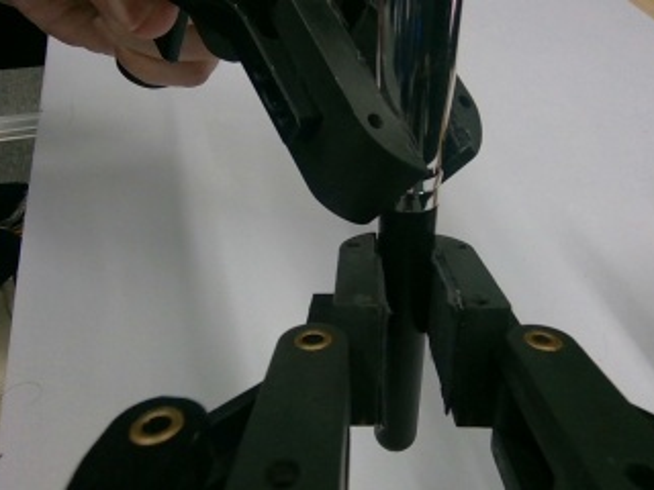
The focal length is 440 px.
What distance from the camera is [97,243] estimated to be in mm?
221

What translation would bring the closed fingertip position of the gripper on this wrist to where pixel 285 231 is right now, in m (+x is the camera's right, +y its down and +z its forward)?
(-0.039, -0.015, 0.115)

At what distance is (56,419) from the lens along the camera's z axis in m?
0.173

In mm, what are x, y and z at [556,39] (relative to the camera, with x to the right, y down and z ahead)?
(188, -168, 347)

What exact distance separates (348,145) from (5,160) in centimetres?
133.3

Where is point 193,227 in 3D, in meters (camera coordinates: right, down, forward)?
(-0.066, -0.009, 0.227)

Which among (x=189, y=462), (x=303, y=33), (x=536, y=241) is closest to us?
(x=189, y=462)

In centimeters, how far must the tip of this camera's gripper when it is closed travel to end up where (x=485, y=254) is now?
12.4

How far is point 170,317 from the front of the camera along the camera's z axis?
0.198m

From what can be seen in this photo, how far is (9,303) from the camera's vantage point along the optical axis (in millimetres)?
239

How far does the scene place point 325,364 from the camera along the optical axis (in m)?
0.065

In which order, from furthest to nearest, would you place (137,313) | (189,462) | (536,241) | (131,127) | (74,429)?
(131,127)
(536,241)
(137,313)
(74,429)
(189,462)

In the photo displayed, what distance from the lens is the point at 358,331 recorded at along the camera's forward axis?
0.248ft

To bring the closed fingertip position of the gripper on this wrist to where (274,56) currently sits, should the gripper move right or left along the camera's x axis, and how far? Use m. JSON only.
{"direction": "left", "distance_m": 0.028}

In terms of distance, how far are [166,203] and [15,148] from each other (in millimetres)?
1178

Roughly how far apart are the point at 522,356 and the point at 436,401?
0.121m

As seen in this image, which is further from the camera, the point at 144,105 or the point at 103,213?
the point at 144,105

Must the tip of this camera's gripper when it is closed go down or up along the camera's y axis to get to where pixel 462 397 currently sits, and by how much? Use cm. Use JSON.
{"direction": "down", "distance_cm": 1.9}

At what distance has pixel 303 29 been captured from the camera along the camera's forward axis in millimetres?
75

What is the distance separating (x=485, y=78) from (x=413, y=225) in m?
0.269

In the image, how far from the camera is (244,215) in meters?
0.232

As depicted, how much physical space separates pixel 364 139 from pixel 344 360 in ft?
0.115

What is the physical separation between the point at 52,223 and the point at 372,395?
211mm

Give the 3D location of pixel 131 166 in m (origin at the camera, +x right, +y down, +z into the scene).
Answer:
(-0.106, -0.043, 0.252)

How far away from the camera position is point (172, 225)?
8.96 inches

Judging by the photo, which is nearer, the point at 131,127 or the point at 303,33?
the point at 303,33
